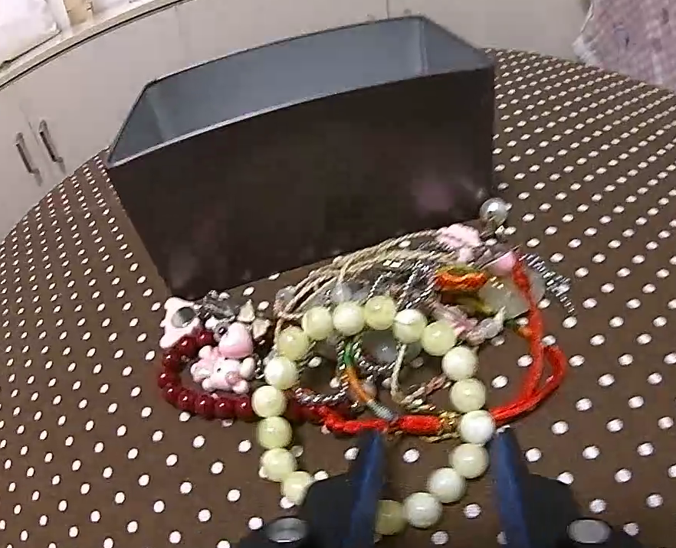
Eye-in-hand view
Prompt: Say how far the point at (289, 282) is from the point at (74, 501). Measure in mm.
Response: 117 mm

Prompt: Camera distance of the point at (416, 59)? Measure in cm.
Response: 22.6 cm

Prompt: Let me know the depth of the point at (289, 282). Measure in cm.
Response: 18.6 cm

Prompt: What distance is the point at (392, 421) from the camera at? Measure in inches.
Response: 5.0 in

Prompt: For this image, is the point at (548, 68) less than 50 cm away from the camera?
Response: yes

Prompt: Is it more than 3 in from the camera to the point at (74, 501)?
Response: yes

